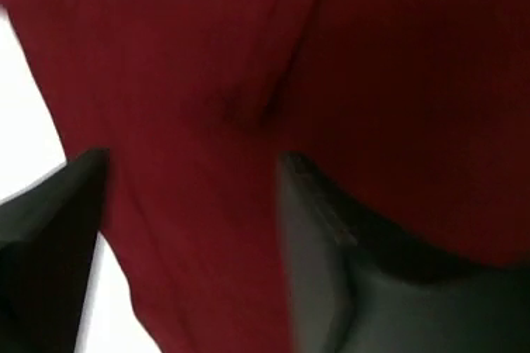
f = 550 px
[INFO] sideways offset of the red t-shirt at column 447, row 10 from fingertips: right by 6cm
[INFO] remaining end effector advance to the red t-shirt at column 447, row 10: 2cm
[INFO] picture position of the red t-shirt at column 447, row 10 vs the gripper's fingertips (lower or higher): higher
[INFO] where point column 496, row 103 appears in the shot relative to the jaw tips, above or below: above
